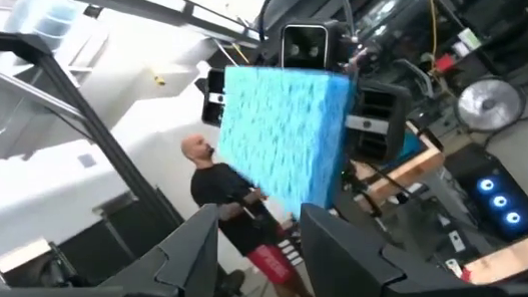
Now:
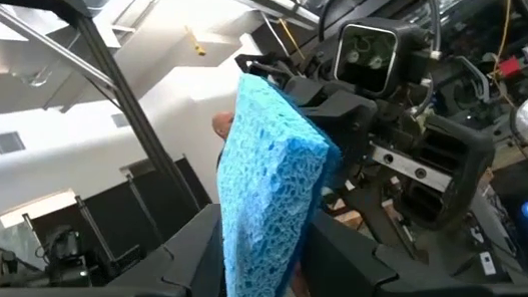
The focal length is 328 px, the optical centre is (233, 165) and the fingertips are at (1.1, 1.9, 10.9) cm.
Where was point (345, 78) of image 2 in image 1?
[291, 65]
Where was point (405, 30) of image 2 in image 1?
[331, 24]
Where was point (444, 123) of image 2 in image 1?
[374, 84]
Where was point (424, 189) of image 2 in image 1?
[371, 140]
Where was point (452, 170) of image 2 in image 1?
[387, 117]
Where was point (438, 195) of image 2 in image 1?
[382, 140]
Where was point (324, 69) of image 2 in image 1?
[269, 64]
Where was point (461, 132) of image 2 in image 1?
[387, 88]
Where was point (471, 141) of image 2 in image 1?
[396, 92]
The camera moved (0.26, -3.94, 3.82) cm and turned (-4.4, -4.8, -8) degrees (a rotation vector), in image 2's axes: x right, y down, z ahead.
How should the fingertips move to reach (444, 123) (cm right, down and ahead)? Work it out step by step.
Same point in image 1: (374, 84)
Lens distortion: small
Without the rotation = (374, 84) rotated by (4.4, 4.8, 8) degrees = (424, 77)
Shift in y = 77 - 123 = -46 px
Pixels from centre = 77 - 165 = -88 px
Depth = (focal length * move down - pixels from centre * move ahead) / shift = (328 * (-3.94) - (-88) * 3.82) / (-46) = (-1292.32 - (-336.16)) / (-46) = -956.16 / (-46) = 20.8 cm
Right of the camera = (x - centre x) * depth / focal length = (444 - 233) * 20.8 / 328 = 13.4 cm
Down from the camera = (y - centre y) * depth / focal length = (123 - 165) * 20.8 / 328 = -2.7 cm
From the fingertips = (right, down, depth) - fingertips = (13.4, -2.7, 20.8) - (1.1, 1.9, 10.9) = (12.3, -4.6, 9.9) cm
Between the fingers? no
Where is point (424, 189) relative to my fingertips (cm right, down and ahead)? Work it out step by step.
Same point in image 1: (371, 140)
Lens distortion: small
Without the rotation = (371, 140) rotated by (4.4, 4.8, 8) degrees = (410, 135)
Shift in y = 135 - 189 = -54 px
Pixels from centre = 135 - 165 = -30 px
Depth = (focal length * move down - pixels from centre * move ahead) / shift = (328 * (-3.94) - (-30) * 3.82) / (-54) = (-1292.32 - (-114.6)) / (-54) = -1177.72 / (-54) = 21.8 cm
Right of the camera = (x - centre x) * depth / focal length = (424 - 233) * 21.8 / 328 = 12.7 cm
Down from the camera = (y - centre y) * depth / focal length = (189 - 165) * 21.8 / 328 = 1.6 cm
From the fingertips = (right, down, depth) - fingertips = (12.7, 1.6, 21.8) - (1.1, 1.9, 10.9) = (11.6, -0.3, 10.9) cm
Between the fingers? no
